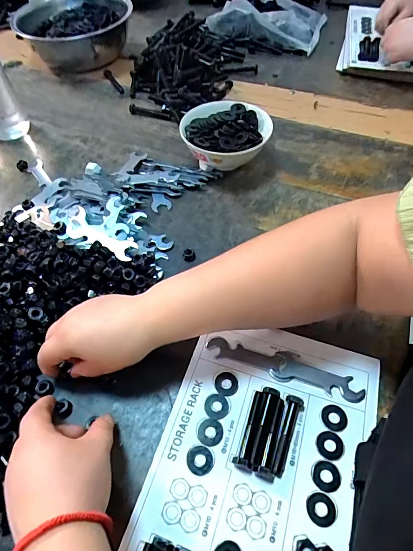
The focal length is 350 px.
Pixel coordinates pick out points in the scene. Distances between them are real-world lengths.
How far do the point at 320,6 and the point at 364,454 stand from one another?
3.741 feet

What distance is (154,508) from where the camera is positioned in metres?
0.308

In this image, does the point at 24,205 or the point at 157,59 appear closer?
the point at 24,205

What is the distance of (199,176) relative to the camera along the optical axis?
551 millimetres

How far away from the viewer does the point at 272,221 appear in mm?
502

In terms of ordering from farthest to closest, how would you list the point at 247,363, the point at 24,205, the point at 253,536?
the point at 24,205 > the point at 247,363 > the point at 253,536

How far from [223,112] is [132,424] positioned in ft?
1.536

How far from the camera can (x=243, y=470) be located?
12.71 inches

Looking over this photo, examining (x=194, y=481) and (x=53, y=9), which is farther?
(x=53, y=9)

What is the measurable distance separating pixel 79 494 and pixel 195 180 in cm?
43.2

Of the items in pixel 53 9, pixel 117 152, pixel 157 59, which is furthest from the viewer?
pixel 53 9

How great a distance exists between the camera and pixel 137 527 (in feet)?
0.985

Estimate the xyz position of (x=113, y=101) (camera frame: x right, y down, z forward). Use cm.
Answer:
(-18.7, -34.9, 70.1)

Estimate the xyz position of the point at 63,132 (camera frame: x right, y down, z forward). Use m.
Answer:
(-0.262, -0.262, 0.638)

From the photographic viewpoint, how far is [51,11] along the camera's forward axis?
2.533 feet

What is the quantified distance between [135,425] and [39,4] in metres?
0.885

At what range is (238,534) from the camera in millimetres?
296

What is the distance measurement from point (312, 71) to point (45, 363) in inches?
30.82

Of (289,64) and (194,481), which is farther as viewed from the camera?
(289,64)

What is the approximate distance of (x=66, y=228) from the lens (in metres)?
0.456

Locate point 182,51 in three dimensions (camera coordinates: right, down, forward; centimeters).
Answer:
(-4.6, -43.0, 67.0)

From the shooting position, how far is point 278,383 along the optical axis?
0.368m

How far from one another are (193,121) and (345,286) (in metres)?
0.385
